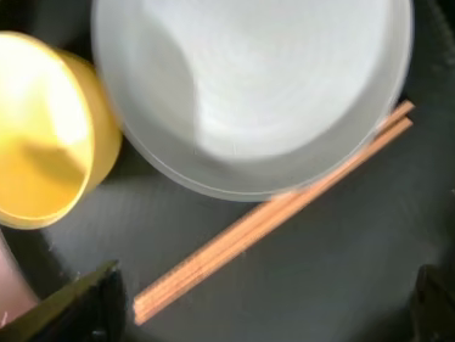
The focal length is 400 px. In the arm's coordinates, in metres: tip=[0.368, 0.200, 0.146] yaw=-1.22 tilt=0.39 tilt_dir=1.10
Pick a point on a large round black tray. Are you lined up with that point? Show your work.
Large round black tray: pixel (304, 300)
Spot straight below the gripper: (333, 166)
Gap right in the image: about -0.019 m
Gap up in the image: about -0.098 m
Image right, in the arm's axes = (cos(yaw), sin(yaw)) = (cos(-1.22), sin(-1.22)) = (0.344, -0.939)
Image up, in the arm's axes = (-sin(yaw), cos(yaw)) = (0.939, 0.344)
Move = gap right * image right + gap up * image up = -0.019 * (0.344, -0.939) + (-0.098) * (0.939, 0.344) = (-0.099, -0.016) m
Target = tip + move = (0.368, 0.200) + (-0.099, -0.016) = (0.269, 0.184) m
Distance to move = sqrt((-0.099)^2 + (-0.016)^2) = 0.100 m
Lined up (within 0.02 m)? 0.100 >= 0.02, so no
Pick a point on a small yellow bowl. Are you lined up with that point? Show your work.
Small yellow bowl: pixel (29, 135)
Spot straight below the gripper: (333, 166)
Gap right in the image: about -0.233 m
Gap up in the image: about 0.007 m
Image right, in the arm's axes = (cos(yaw), sin(yaw)) = (cos(-1.22), sin(-1.22)) = (0.344, -0.939)
Image up, in the arm's axes = (-sin(yaw), cos(yaw)) = (0.939, 0.344)
Move = gap right * image right + gap up * image up = -0.233 * (0.344, -0.939) + 0.007 * (0.939, 0.344) = (-0.074, 0.221) m
Target = tip + move = (0.368, 0.200) + (-0.074, 0.221) = (0.294, 0.421) m
Distance to move = sqrt((-0.074)^2 + 0.221^2) = 0.233 m
Lined up (within 0.02 m)? 0.233 >= 0.02, so no
